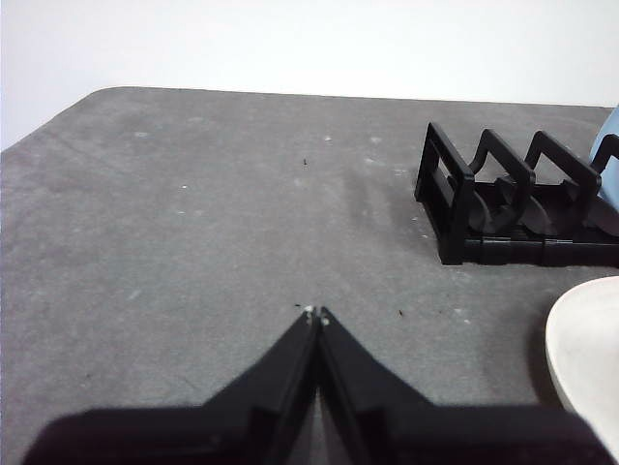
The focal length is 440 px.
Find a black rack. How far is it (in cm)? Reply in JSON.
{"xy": [508, 220], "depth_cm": 35.3}
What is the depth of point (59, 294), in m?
0.30
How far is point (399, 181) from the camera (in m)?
0.48
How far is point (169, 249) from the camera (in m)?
0.35
